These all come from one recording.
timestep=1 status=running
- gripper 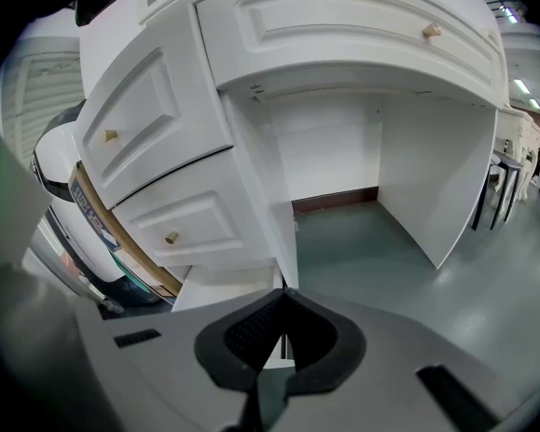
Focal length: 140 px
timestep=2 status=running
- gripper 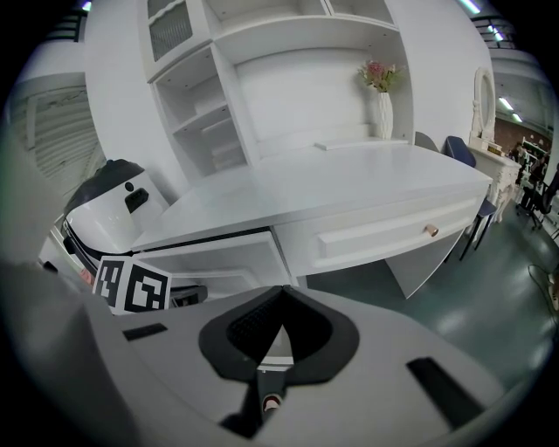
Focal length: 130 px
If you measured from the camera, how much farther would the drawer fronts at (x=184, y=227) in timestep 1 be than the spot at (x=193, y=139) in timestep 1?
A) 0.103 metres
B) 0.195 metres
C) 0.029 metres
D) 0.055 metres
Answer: A
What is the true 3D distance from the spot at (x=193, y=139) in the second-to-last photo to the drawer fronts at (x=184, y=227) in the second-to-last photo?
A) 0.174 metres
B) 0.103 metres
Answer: A
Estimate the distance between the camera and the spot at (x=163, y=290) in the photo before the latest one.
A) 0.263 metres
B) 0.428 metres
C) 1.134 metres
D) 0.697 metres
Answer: B
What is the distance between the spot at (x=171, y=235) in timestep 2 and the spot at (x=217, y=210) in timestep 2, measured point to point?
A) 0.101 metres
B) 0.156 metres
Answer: A
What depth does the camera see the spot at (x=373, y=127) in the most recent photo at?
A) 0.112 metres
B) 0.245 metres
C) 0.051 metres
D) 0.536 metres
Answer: D
